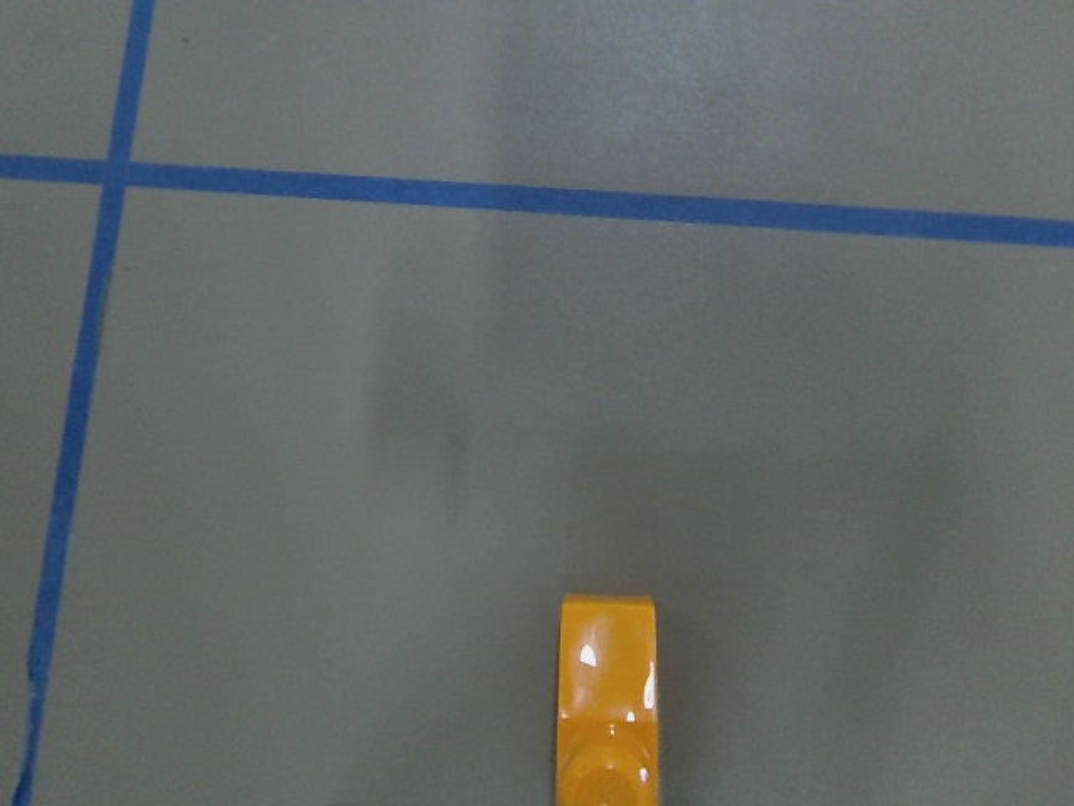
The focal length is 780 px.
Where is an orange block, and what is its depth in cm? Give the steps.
Position in the image: (606, 734)
Edges: (559, 700), (656, 700)
Size in pixels = 656 - 559 = 97 px
Actual size ≈ 3.0 cm
Depth = focal length × actual size / size in pixels = 780 × 3.0 / 97 = 24.1 cm
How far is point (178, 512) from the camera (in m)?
0.294
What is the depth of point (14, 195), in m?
0.311
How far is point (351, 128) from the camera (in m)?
0.300
